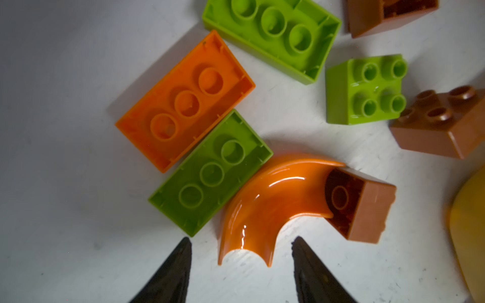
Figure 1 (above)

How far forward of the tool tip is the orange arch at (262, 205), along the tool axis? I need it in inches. approx. 0.6 inches
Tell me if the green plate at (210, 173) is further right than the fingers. no
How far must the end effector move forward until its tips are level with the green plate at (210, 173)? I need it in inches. approx. 0.7 inches
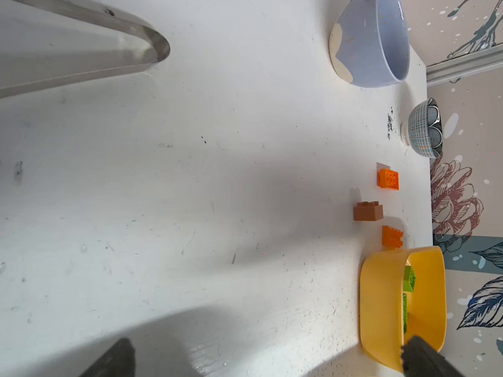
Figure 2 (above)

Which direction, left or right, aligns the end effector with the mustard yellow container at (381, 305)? right
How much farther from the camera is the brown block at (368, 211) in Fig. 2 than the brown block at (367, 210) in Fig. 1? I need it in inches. 12.6 inches
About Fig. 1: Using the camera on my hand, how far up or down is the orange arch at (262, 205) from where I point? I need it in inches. up 0.5 inches
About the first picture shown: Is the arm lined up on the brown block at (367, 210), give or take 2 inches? no
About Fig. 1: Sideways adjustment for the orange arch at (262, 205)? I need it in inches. right 0.5 inches
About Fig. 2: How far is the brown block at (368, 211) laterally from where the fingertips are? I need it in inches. right 5.7 inches
